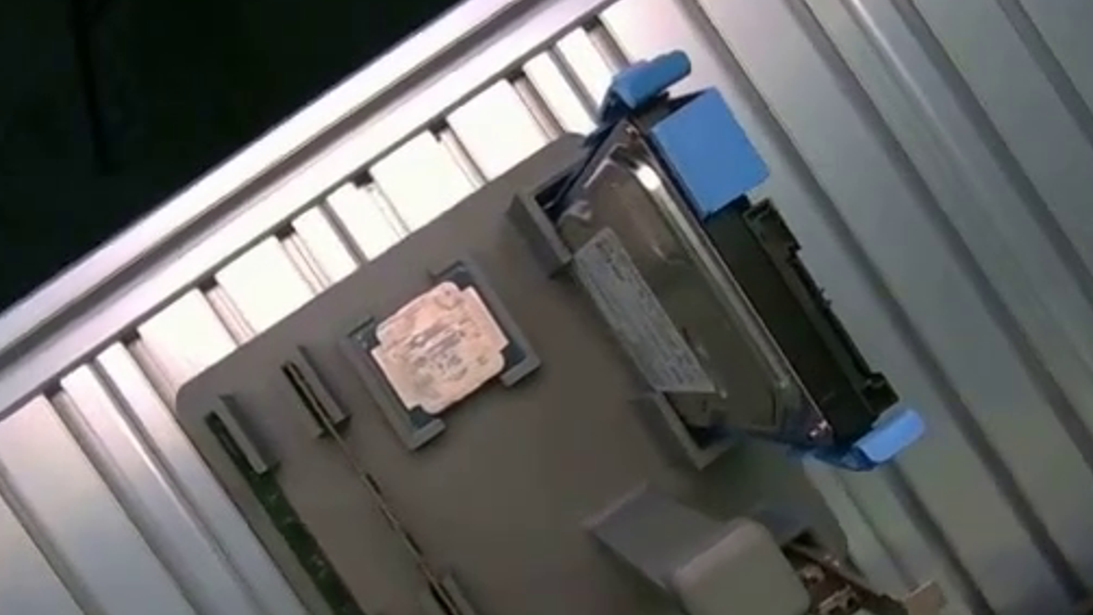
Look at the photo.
0.97 inches of clearance, enough for the silver processor chip @ (x=440, y=350)? Answer yes or no.
Answer:
no
Compute the depth of the silver processor chip @ (x=440, y=350) in camera coordinates. In inches, please.
Answer:
13.6 inches
